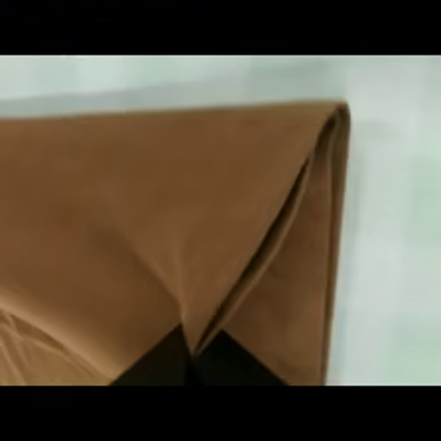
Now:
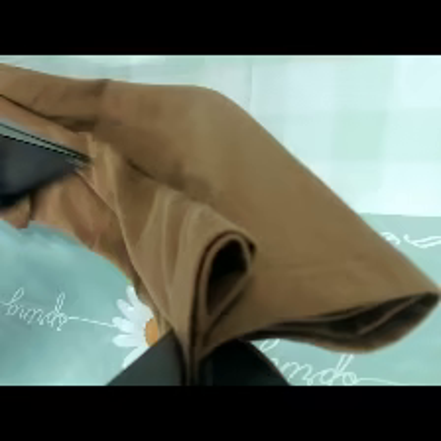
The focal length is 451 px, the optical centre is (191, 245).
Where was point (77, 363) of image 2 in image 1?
out of view
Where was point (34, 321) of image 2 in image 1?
out of view
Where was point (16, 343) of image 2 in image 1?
out of view
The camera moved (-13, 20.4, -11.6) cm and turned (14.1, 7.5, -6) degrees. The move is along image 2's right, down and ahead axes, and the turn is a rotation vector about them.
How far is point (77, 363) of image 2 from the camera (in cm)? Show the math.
In image 1: out of view, so can't triangulate
Depth ≈ 52.9 cm
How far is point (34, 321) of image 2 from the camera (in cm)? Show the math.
In image 1: out of view, so can't triangulate
Depth ≈ 55.6 cm
